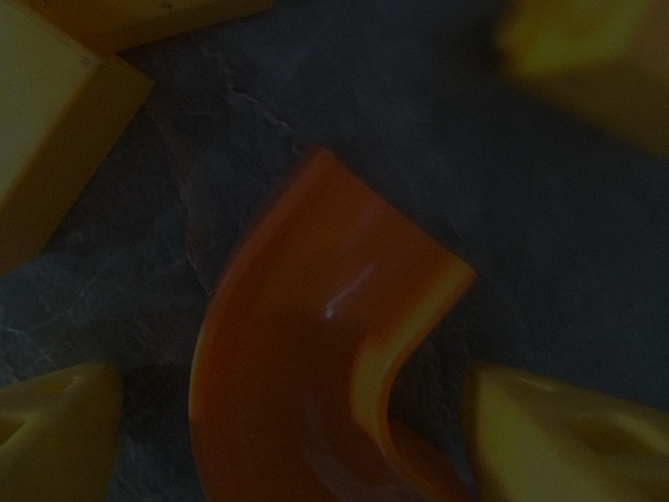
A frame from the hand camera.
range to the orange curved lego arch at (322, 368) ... 8 cm.
